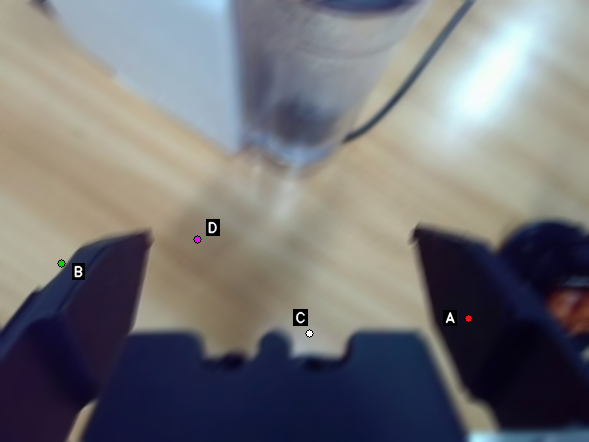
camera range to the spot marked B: 25.2 cm
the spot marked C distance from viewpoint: 26.5 cm
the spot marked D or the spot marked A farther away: the spot marked D
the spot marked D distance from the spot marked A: 22.0 cm
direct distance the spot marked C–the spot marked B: 19.8 cm
